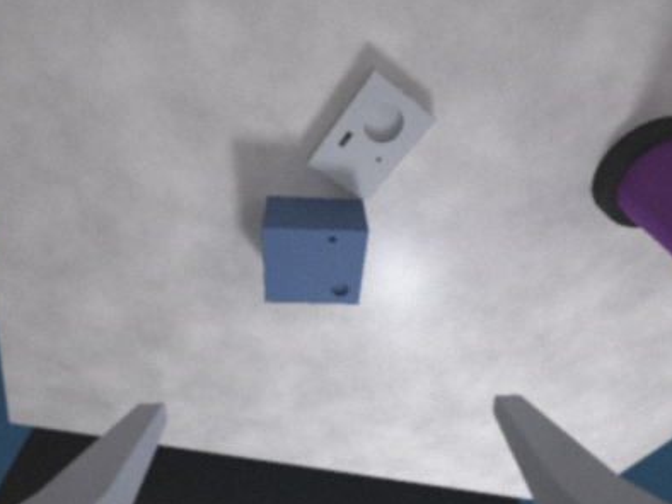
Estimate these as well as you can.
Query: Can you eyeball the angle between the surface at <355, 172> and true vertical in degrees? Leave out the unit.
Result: 90
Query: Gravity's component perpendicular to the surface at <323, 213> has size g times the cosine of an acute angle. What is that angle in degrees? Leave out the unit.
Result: 90
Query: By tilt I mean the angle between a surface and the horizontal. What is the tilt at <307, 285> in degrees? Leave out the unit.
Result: 0
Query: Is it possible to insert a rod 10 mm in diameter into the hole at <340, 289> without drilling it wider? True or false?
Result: True
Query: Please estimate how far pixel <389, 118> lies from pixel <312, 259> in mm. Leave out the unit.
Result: 119
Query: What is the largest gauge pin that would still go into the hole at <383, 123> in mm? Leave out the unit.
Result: 29
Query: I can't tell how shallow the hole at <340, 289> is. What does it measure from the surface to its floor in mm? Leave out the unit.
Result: 5
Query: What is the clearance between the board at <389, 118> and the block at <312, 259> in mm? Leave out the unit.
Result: 5
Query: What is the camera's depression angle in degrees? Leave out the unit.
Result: 54
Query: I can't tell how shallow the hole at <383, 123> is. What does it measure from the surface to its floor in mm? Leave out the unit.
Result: 7
